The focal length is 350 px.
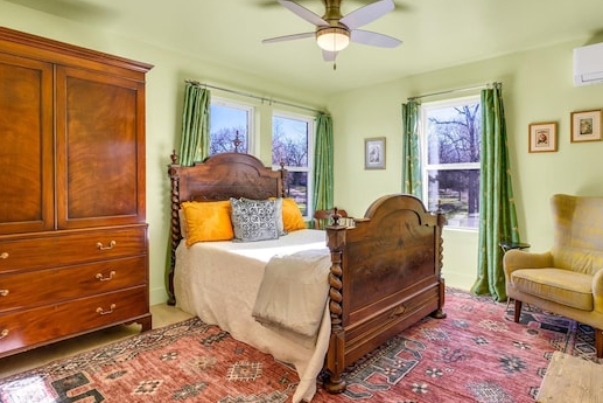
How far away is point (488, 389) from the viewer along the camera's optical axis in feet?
6.50

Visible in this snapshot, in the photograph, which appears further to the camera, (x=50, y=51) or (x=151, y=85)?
(x=151, y=85)

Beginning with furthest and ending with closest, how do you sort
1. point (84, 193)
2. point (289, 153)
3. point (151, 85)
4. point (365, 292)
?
point (289, 153), point (151, 85), point (84, 193), point (365, 292)

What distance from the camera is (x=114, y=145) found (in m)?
2.74

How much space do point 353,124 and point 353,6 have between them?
7.90 ft

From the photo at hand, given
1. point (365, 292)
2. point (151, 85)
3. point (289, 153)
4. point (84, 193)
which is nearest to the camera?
point (365, 292)

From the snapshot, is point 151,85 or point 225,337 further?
point 151,85

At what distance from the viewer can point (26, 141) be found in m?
2.40

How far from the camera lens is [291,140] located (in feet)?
16.1

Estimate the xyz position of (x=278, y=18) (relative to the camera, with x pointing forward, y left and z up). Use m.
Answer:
(2.81, 0.18, 1.50)

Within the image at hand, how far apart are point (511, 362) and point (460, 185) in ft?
7.25

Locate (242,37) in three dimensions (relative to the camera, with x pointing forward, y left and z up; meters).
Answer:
(3.22, 0.54, 1.52)

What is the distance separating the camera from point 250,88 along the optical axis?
14.1 ft

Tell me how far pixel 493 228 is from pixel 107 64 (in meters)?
3.75

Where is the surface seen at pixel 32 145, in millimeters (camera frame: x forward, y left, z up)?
(2418, 1748, 372)

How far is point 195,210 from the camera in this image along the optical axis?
336cm

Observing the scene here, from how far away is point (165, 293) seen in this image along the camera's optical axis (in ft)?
12.1

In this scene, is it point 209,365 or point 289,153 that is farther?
point 289,153

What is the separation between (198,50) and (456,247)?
3.55 metres

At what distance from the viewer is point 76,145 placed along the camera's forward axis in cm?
258

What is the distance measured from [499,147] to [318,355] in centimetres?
279

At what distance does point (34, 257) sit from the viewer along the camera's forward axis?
2421mm

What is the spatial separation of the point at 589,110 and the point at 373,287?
269 centimetres
